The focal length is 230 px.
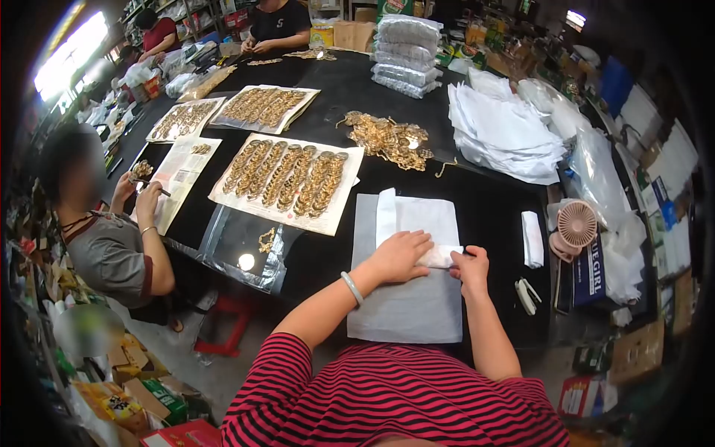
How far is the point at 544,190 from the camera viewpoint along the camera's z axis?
594mm

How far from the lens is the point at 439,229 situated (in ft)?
1.74

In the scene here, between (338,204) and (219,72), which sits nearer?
(338,204)

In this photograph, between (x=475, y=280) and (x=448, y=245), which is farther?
(x=448, y=245)

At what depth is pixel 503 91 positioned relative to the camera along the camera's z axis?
78.9 cm

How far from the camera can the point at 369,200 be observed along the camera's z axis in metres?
0.56

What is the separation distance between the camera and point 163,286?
400 mm

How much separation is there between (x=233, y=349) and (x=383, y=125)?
1.24 metres

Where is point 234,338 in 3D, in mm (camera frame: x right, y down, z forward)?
(-623, 584, 940)

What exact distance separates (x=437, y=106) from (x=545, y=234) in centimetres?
62.4

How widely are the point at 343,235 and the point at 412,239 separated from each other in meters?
0.15

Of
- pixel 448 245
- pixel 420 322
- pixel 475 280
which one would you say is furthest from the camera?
pixel 448 245

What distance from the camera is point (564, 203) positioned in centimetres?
44.9

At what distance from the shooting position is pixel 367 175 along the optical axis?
23.22 inches

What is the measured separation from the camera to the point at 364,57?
89.9 cm

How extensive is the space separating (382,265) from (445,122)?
60.4 cm

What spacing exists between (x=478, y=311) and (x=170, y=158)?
106.7cm

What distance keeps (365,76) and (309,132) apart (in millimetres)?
412

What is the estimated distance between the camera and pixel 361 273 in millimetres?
427

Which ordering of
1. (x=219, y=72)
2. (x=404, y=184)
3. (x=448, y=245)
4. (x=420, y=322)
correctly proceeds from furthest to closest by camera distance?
(x=219, y=72) > (x=404, y=184) > (x=448, y=245) > (x=420, y=322)

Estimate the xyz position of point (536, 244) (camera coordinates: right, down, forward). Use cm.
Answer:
(49.9, 5.7, 49.0)

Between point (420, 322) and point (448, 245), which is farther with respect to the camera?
point (448, 245)

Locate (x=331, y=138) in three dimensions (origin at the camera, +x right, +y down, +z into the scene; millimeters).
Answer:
(-75, -259, 662)
